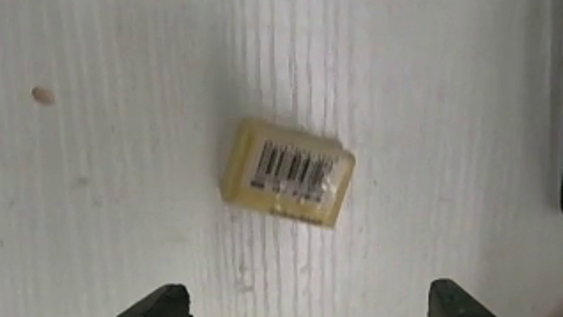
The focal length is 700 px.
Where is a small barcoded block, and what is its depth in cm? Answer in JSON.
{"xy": [285, 172], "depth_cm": 19.0}
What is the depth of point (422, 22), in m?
0.20
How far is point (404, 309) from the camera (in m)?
0.23
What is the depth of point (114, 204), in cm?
19.3
